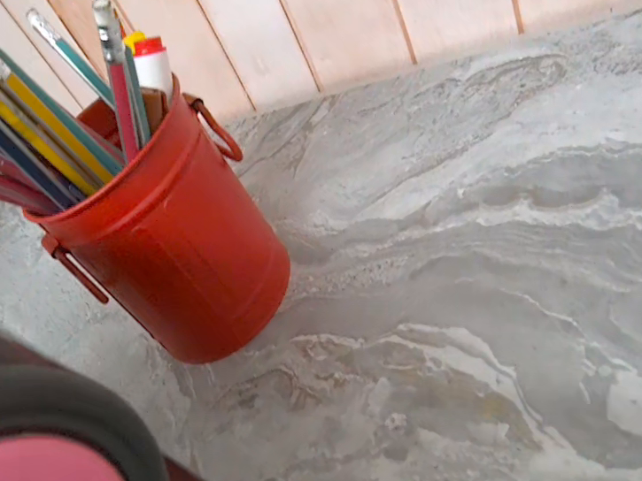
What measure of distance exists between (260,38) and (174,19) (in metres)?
0.076

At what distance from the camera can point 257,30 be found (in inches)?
19.00

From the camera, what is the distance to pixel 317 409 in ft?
0.896

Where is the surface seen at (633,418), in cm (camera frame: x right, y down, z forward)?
(10.5, 5.8, 21.3)

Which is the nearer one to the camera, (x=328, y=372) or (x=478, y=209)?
(x=328, y=372)

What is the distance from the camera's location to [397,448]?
0.242m

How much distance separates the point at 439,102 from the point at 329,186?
7.8cm

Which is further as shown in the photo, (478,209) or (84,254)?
(478,209)

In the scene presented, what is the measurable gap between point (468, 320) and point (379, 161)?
0.131 metres

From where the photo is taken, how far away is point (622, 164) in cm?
28.8

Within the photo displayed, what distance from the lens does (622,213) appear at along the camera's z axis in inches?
10.67

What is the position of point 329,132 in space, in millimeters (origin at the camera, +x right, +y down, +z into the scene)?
(2, -66, 417)

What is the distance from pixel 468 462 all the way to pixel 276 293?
0.140 m

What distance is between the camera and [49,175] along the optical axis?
0.246 meters

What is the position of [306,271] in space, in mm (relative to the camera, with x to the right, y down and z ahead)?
(-11, 17, 338)

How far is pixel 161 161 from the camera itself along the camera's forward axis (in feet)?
0.861

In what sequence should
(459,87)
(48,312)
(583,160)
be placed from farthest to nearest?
(48,312) → (459,87) → (583,160)

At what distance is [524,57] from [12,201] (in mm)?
284

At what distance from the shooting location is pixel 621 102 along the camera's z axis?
1.025 ft

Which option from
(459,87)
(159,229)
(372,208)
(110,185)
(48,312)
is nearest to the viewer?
(110,185)

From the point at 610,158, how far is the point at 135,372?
0.274 m

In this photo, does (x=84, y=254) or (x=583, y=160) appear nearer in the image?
(x=84, y=254)

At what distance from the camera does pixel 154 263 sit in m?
0.279
